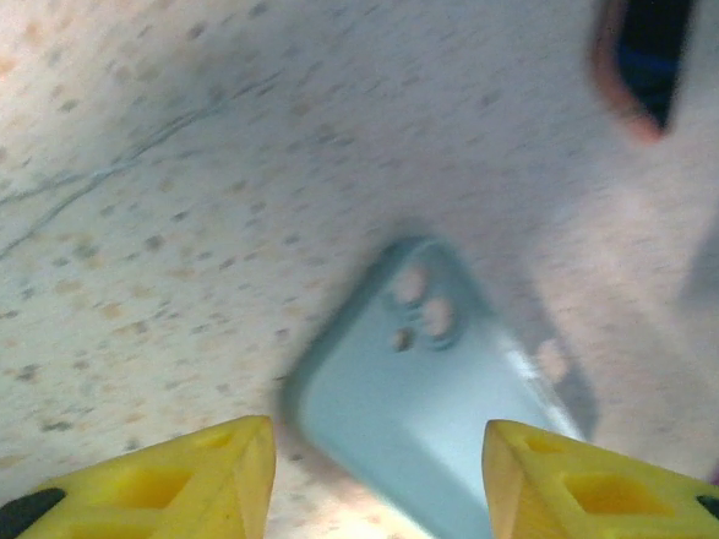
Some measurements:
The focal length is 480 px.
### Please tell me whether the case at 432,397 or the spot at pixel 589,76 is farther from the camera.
the spot at pixel 589,76

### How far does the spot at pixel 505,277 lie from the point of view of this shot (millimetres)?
approximately 188 millimetres

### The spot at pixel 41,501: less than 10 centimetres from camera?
yes

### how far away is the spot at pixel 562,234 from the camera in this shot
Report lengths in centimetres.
approximately 21.1 centimetres

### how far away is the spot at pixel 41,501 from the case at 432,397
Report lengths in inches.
approximately 4.9 inches

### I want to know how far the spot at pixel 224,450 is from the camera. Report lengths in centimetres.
approximately 7.6 centimetres

